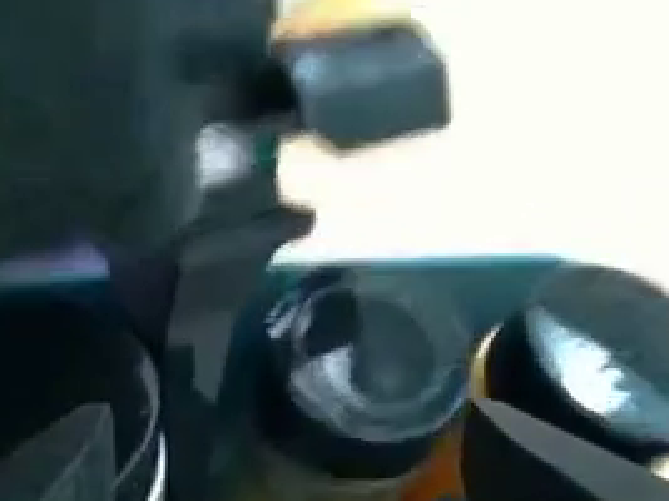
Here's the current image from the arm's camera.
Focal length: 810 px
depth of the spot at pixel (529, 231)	350 mm
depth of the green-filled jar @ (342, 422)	159 mm
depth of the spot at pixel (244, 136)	156 mm
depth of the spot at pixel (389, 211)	345 mm
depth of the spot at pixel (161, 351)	157 mm
